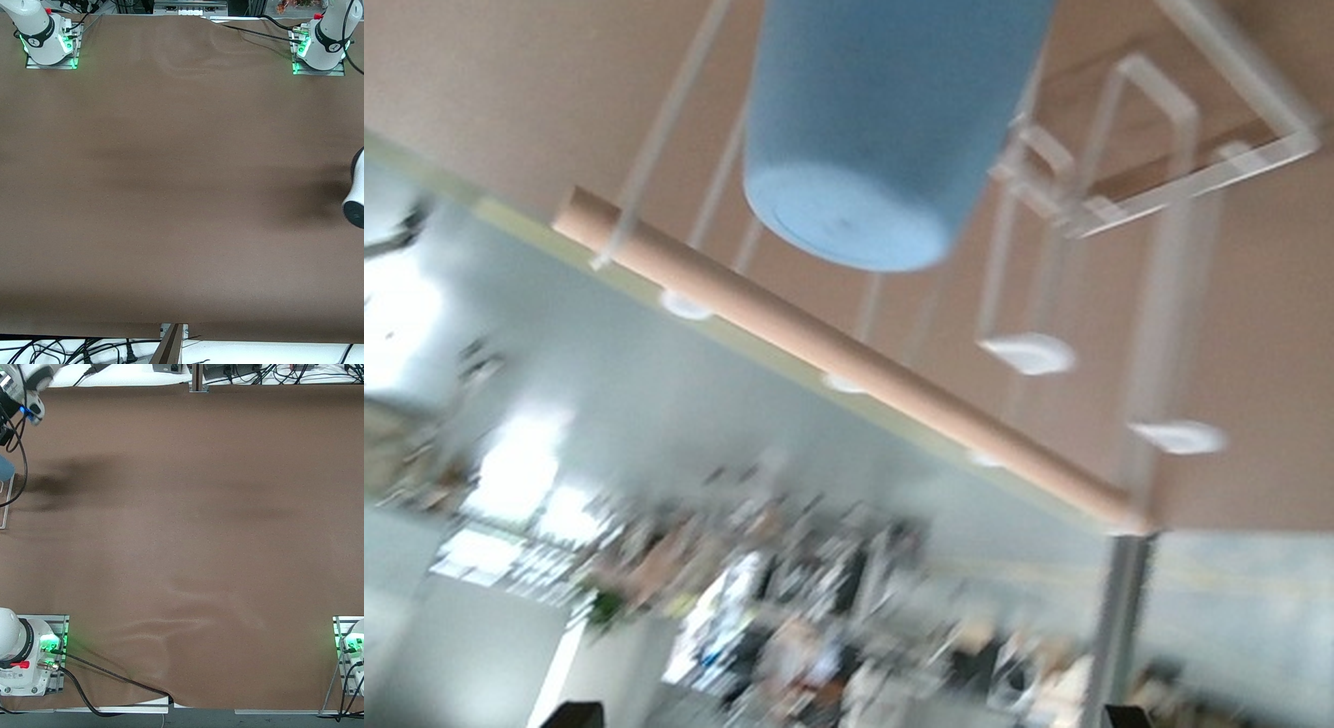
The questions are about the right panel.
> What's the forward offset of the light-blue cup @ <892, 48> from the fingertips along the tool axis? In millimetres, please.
58 millimetres
